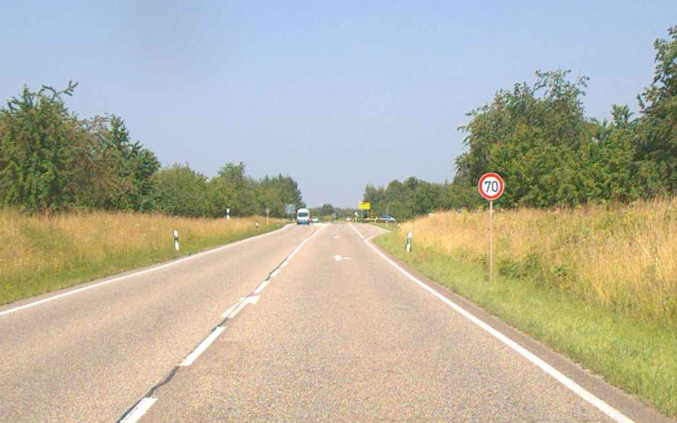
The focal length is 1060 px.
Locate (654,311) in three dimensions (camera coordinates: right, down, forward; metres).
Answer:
(4.70, 1.42, 15.68)

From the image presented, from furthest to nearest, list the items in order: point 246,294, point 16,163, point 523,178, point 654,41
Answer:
point 523,178 → point 16,163 → point 654,41 → point 246,294

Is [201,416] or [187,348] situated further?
[187,348]

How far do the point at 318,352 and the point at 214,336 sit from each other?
2364 mm

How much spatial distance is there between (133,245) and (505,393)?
34.4 meters

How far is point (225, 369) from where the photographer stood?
11167 mm

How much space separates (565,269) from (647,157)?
34629 mm

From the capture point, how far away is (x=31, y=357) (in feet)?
39.6

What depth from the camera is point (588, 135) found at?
77.0 m

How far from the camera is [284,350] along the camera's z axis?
1270cm

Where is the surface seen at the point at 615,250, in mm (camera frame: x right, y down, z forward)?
(5655, 757, 21451)

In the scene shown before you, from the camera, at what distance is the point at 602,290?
18.3 m

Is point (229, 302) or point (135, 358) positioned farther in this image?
point (229, 302)

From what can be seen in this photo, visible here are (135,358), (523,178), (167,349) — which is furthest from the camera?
(523,178)

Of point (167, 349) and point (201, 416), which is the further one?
point (167, 349)

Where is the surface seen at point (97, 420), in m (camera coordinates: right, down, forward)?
(-1.89, 1.56, 8.25)

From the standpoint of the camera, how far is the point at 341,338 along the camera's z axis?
1402 centimetres

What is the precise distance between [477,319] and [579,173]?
5218 cm

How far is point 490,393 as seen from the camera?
9546 millimetres

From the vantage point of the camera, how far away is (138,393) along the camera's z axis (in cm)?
955

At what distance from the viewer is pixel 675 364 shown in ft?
34.4

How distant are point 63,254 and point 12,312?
13536mm

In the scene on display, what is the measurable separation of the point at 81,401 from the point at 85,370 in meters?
1.87
